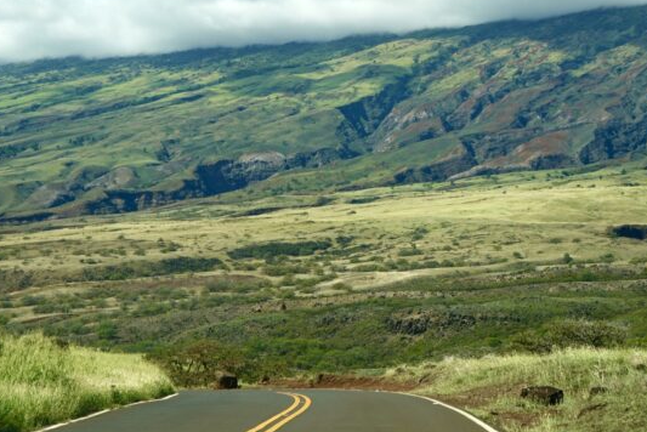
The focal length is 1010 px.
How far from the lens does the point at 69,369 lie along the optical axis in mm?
25618

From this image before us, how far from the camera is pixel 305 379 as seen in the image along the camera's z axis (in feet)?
168

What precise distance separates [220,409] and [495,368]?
12.8 m

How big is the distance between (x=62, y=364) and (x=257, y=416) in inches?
243

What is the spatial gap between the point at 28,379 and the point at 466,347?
4588cm

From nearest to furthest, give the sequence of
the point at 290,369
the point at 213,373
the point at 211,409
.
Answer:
the point at 211,409
the point at 213,373
the point at 290,369

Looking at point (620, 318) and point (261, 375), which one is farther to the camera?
point (620, 318)

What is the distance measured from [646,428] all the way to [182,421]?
8544 millimetres

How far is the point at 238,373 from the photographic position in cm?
5273

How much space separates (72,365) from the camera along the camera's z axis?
2692cm

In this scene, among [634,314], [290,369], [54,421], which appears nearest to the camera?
[54,421]

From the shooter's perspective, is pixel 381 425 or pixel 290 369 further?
pixel 290 369

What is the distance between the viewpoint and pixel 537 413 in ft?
70.8

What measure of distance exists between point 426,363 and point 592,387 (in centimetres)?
2524

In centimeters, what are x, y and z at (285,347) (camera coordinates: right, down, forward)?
(-263, 917, 7081)

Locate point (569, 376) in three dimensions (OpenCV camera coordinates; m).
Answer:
(6.05, 3.94, 25.00)

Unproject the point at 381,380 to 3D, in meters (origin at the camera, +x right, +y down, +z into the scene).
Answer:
(2.53, 7.14, 44.22)

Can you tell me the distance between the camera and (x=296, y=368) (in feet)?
211

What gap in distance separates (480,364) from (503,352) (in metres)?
16.4

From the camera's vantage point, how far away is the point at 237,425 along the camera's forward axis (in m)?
19.0

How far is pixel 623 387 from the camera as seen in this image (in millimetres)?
20707

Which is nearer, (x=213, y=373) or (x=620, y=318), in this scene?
(x=213, y=373)

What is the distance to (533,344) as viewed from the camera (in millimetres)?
48773
